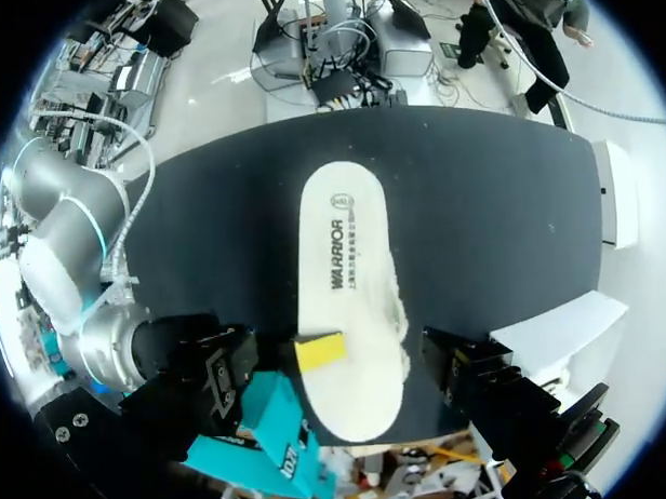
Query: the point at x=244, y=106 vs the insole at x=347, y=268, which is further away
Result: I think the point at x=244, y=106.
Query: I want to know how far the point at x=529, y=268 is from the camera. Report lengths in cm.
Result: Depth: 29.8 cm.
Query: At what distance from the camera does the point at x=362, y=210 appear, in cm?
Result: 17.0 cm.
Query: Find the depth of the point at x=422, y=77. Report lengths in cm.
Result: I'd estimate 82.5 cm.
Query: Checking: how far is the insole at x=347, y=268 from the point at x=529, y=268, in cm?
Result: About 36.5 cm.
